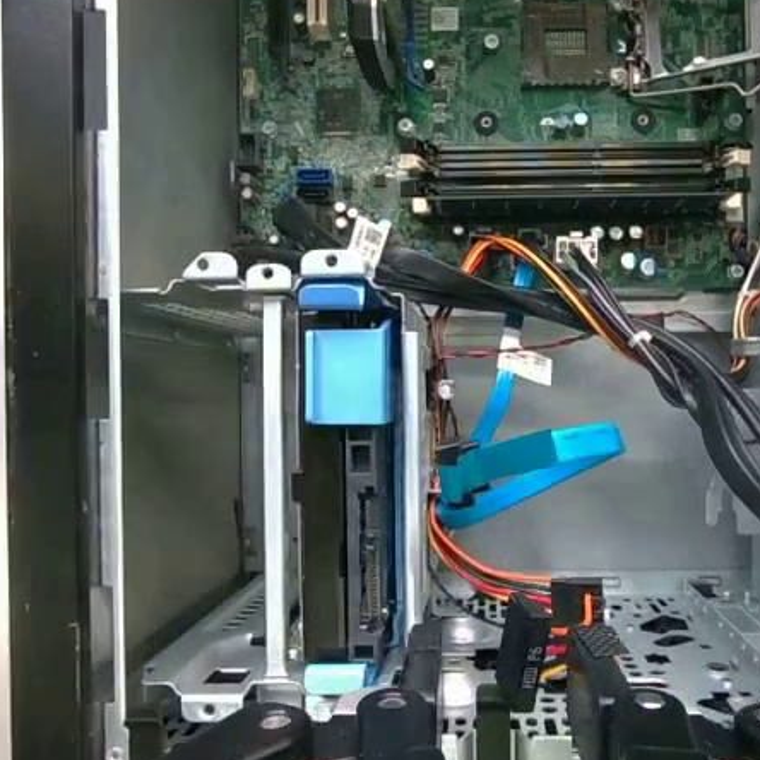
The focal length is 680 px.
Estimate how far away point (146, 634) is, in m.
0.217
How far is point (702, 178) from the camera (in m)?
0.318
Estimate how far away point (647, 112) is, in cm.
32.2
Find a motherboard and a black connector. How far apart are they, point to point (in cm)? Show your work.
Motherboard: at (570, 115), depth ≈ 32.4 cm
Black connector: at (529, 637), depth ≈ 16.5 cm
Difference across the image ≈ 19.6 cm
Depth difference = 32.4 - 16.5 = 15.9 cm
Distance = sqrt(difference across the image^2 + depth difference^2) = sqrt(19.6^2 + 15.9^2) = 25.2 cm
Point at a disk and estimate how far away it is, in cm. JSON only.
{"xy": [344, 507], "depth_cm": 19.2}
